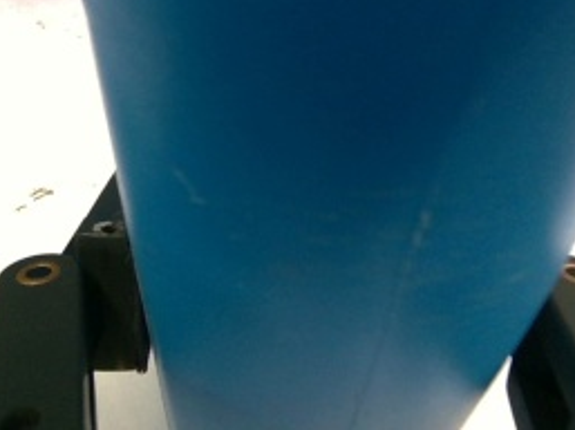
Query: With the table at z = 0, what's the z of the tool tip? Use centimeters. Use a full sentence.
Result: The tool tip's height over the table is 6.6 centimeters.
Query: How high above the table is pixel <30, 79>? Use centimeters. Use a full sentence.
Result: Measured up from the table, pixel <30, 79> is at 0.0 centimeters.
